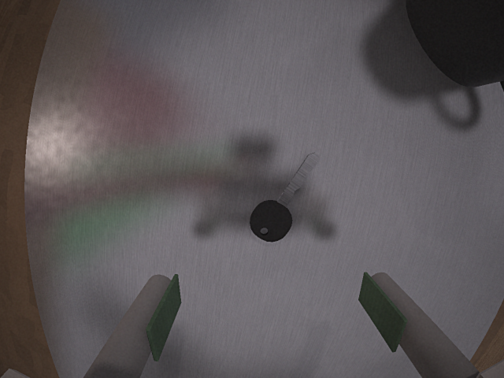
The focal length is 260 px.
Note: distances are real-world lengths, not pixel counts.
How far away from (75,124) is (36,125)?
0.04 meters

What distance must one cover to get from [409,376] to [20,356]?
0.38 metres

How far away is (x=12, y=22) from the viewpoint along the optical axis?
110mm

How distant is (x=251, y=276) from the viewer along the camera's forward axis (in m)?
0.14

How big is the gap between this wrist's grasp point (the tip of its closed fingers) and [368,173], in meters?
0.08

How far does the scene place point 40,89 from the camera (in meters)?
0.12

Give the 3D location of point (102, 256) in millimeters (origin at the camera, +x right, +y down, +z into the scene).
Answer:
(-89, 41, 134)

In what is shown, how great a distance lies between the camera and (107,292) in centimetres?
13.8

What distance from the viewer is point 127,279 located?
0.14m

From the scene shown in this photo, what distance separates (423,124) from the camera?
122mm

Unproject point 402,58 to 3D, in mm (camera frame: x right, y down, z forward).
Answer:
(84, -73, 116)

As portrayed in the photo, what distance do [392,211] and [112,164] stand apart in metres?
0.15

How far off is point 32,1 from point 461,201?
1.087ft

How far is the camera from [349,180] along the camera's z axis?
127mm

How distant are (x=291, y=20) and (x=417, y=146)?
9.7cm

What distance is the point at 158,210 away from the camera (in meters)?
0.13

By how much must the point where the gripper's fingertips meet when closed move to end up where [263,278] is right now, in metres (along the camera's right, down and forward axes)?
(-0.002, 0.009, 0.040)

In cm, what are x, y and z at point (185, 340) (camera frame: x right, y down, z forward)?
(-4.2, 9.6, 14.2)

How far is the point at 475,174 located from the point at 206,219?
0.560ft

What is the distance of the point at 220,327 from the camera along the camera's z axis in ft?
0.46
